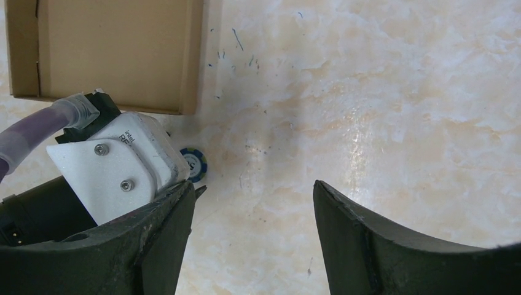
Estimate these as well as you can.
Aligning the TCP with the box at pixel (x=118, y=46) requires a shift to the left.
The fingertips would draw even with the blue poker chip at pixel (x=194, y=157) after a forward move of 4.1 in.
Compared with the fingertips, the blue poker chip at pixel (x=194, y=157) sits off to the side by 2.7 in to the left.
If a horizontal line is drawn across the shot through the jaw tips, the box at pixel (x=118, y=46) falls above it.
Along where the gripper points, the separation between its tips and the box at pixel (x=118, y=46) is 7.6 in.
